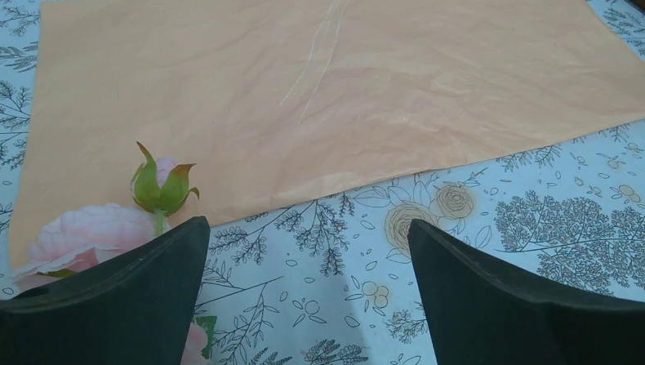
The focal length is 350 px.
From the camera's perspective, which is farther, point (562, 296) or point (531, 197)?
point (531, 197)

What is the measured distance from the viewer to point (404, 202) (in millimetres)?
245

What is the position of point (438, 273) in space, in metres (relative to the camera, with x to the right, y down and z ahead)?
(0.038, 0.030, 0.116)

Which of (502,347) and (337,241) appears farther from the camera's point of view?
(337,241)

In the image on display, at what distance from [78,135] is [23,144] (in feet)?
0.117

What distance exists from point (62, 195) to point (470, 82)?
330 mm

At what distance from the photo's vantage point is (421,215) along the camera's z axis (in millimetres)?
241

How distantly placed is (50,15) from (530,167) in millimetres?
434

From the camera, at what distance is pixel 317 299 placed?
20.5cm

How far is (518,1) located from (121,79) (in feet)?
1.388

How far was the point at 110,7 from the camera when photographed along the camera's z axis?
0.325 m

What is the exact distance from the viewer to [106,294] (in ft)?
0.245

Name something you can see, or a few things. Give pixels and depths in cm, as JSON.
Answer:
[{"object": "green bud", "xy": [161, 185], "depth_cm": 19.0}]

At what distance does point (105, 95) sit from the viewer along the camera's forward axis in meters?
0.268

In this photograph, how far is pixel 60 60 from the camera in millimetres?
284

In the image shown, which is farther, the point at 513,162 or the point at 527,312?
the point at 513,162

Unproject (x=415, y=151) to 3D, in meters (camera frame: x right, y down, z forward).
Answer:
(0.071, -0.024, 0.269)

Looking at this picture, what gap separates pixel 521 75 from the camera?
0.329 meters
